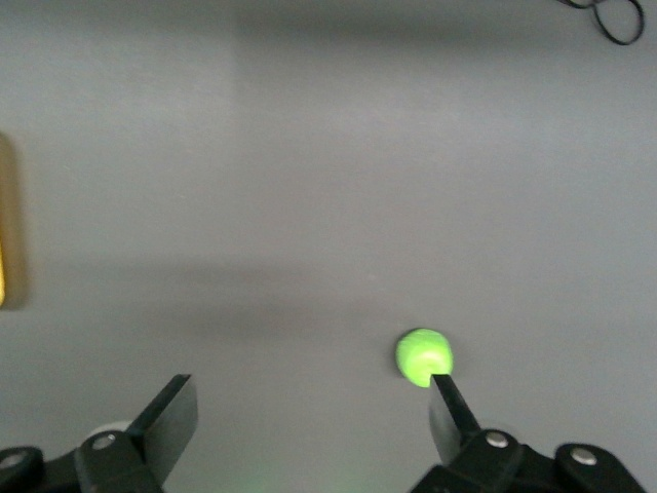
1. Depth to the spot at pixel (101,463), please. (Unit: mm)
97 mm
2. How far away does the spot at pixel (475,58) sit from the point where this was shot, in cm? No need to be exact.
51 cm
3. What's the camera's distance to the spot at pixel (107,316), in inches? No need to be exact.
23 in
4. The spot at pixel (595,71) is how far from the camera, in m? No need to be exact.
0.51 m
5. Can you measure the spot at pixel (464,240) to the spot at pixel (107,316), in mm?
539 mm
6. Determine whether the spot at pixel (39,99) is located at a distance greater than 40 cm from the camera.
yes
